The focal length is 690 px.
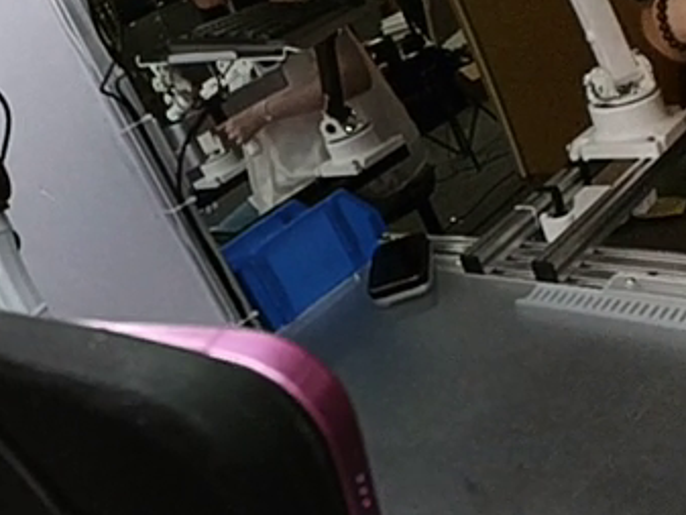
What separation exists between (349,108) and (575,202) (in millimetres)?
664

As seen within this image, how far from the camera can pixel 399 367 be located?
701 millimetres

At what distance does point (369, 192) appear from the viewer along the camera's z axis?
140.3 cm

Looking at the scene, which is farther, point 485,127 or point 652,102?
point 485,127

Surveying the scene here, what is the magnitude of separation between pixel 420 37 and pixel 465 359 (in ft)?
10.493

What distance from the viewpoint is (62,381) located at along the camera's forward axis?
2.93 inches

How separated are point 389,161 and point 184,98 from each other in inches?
26.66

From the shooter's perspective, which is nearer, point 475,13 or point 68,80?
point 68,80

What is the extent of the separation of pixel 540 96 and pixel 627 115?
2095 mm

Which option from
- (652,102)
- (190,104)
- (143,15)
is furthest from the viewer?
(652,102)

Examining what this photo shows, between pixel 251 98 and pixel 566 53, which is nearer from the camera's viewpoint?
pixel 251 98

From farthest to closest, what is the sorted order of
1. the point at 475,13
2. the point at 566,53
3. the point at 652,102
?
the point at 475,13 → the point at 566,53 → the point at 652,102

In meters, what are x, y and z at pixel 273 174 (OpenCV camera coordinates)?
(-0.160, -0.196, 1.597)

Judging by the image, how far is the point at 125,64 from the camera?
745 mm

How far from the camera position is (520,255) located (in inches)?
32.00

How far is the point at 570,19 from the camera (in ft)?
8.240

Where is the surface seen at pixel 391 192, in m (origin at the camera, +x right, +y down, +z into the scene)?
(0.102, -0.136, 1.430)

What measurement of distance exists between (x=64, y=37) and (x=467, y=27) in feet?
8.226

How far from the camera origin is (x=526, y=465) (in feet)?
1.627

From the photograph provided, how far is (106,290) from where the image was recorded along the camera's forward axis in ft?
2.574

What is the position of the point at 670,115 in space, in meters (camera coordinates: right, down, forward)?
(0.459, -0.211, 0.885)

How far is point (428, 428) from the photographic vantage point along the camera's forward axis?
0.589m
